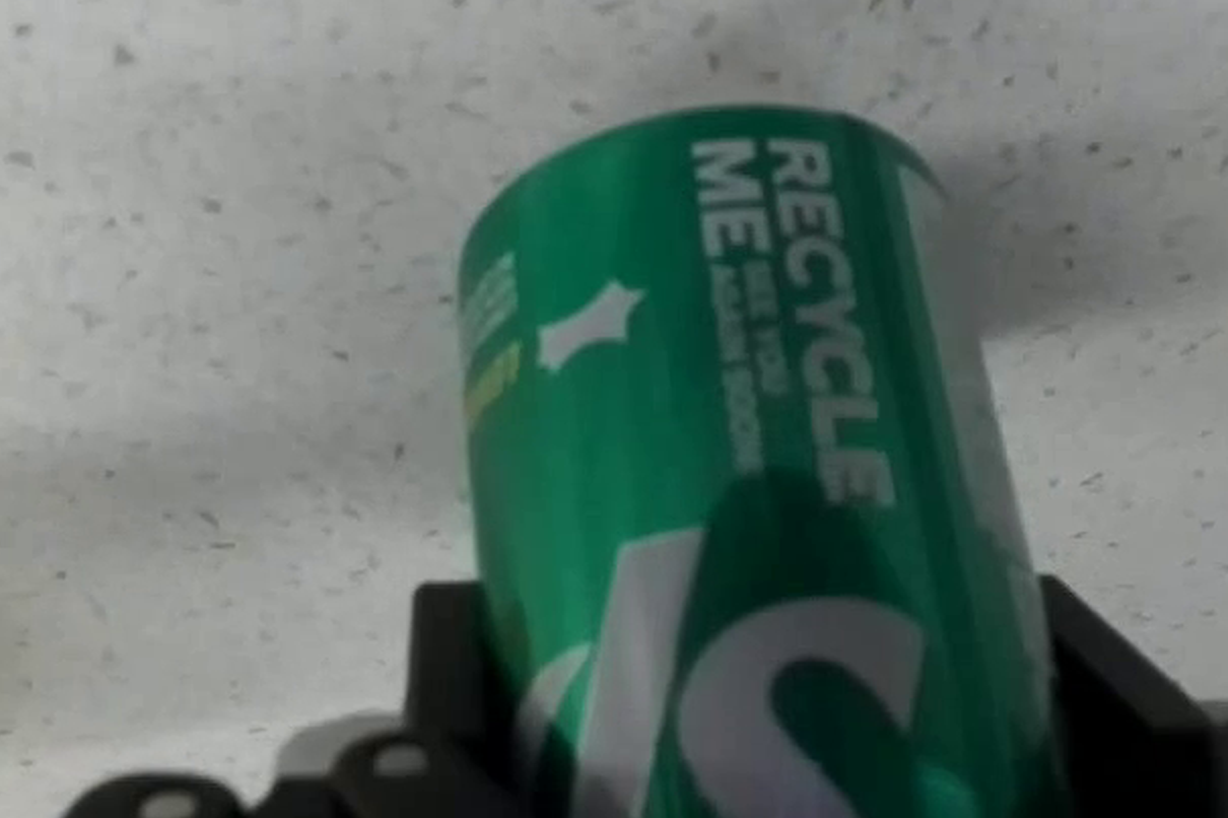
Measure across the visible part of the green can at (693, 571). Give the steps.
Real span ≈ 5.2 cm
Edge pixels: (489, 610), (1018, 511)
Span in pixels = sqrt((1018 - 489)^2 + (610 - 511)^2) = 538 px
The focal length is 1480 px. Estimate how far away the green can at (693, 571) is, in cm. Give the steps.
Depth = focal length * real span / span in pixels = 1480 * 5.2 / 538 = 14.3 cm
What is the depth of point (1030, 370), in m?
0.244
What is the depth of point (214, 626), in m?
0.278
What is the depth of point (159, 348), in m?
0.216
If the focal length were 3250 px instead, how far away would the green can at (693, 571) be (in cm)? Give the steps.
Depth = focal length * real span / span in pixels = 3250 * 5.2 / 538 = 31.4 cm
